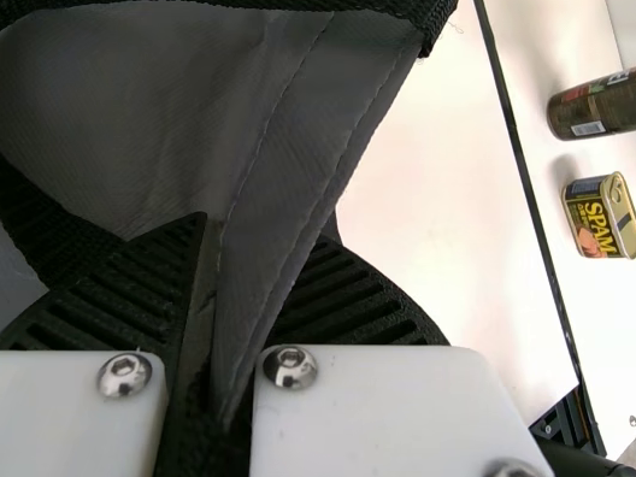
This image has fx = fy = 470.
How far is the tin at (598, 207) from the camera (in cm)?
53.2
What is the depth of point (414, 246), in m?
0.428
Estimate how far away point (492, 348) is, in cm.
46.6
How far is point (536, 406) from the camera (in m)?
0.494
